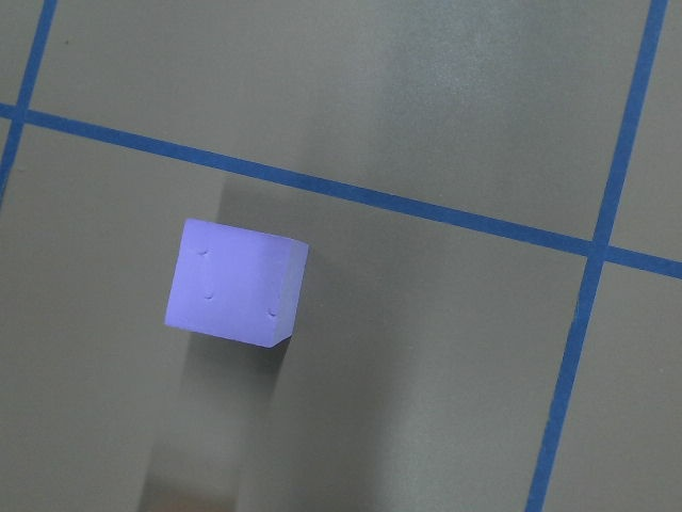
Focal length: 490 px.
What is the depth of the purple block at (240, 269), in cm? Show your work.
Physical span ≈ 5.9 cm
Edge pixels: (226, 337), (248, 231)
Span in the image = √((248 - 226)² + (337 - 231)²) = 108 px
Depth = focal length × physical span / span in the image = 490 × 5.9 / 108 = 26.8 cm
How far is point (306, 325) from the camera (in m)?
0.323
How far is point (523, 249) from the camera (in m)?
0.312
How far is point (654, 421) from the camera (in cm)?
30.1
